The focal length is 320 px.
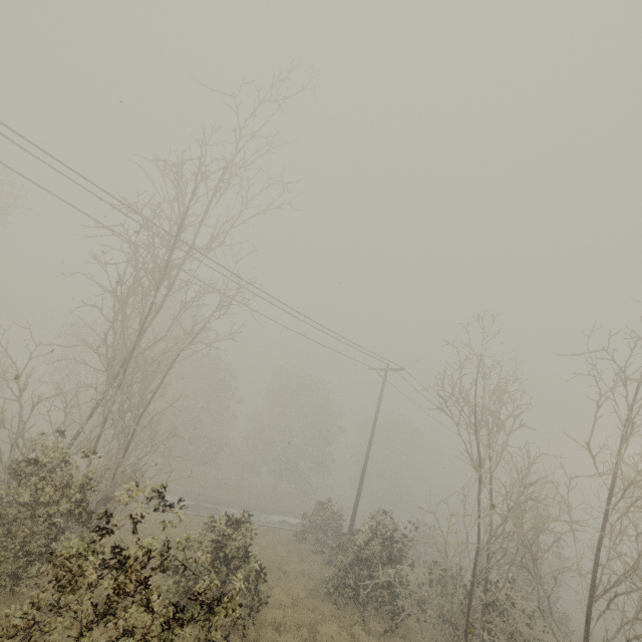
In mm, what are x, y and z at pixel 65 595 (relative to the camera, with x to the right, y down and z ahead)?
(-3237, 3479, 4070)

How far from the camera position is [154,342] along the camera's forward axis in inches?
428

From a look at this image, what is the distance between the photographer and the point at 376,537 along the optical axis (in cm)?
1385

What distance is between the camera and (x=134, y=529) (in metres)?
4.67

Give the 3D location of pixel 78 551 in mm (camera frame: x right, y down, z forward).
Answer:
(-3143, 2986, 4164)

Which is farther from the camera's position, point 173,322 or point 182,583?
point 173,322

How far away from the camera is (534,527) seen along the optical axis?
27.0ft

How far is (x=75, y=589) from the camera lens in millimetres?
4031

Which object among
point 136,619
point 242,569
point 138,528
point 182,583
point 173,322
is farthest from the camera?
point 138,528

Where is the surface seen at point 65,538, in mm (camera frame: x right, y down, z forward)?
(-6176, 5254, 7766)

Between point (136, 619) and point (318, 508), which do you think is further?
point (318, 508)

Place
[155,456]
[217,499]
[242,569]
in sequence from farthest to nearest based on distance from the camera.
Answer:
[155,456] → [217,499] → [242,569]

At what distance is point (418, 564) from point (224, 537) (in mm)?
22013

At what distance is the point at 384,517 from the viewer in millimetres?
23625

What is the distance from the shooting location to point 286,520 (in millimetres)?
26484

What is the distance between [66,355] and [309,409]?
27.5 m

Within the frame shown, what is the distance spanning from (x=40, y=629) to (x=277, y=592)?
31.5 ft

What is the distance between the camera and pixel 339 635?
998 centimetres

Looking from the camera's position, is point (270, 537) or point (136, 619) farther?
point (270, 537)
